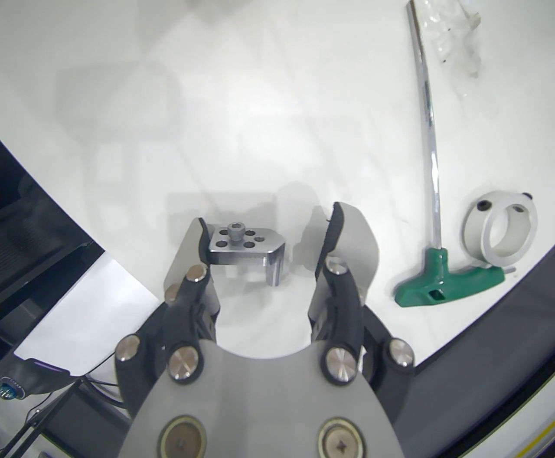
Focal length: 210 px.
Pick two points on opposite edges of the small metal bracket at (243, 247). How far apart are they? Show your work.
Real size ≈ 3.9 cm
Edge pixels: (212, 236), (283, 262)
Apparent size = √((283 − 212)² + (262 − 236)²) = 76 px
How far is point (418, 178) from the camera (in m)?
0.13
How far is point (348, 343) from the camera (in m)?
0.06
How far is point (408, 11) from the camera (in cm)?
10.6
